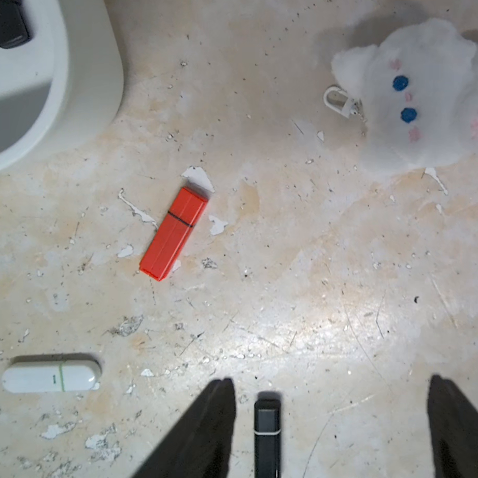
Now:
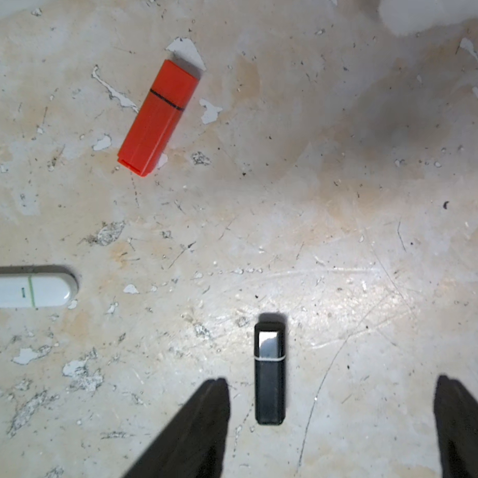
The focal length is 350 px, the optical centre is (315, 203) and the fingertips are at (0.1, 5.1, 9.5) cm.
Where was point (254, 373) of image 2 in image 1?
[253, 444]
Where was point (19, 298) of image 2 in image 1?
[50, 384]
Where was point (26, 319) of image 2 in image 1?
[54, 400]
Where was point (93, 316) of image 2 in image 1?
[113, 396]
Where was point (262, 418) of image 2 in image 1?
out of view
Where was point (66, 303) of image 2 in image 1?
[90, 386]
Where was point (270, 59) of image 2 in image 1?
[268, 183]
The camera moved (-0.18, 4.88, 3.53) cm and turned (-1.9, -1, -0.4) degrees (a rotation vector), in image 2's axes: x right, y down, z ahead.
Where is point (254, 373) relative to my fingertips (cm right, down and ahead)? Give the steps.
Same point in image 1: (253, 444)
Lens distortion: small, but non-square pixels can throw off triangulation
Depth ~ 19.5 cm
Right of the camera ~ -3.4 cm
Down from the camera ~ 8.8 cm
Offset = (right, down, depth) - fingertips = (-3.4, 8.8, 19.5) - (0.1, 5.1, 9.5) = (-3.5, 3.7, 10.0) cm
Would closing now pinch that exact spot? no
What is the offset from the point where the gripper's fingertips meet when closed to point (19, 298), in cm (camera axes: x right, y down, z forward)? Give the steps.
Same point in image 1: (50, 384)
Lens distortion: small, but non-square pixels can throw off triangulation
Depth ~ 18.9 cm
Right of the camera ~ -16.1 cm
Down from the camera ~ 4.8 cm
Offset = (right, down, depth) - fingertips = (-16.1, 4.8, 18.9) - (0.1, 5.1, 9.5) = (-16.2, -0.3, 9.4) cm
Would closing now pinch that exact spot? no
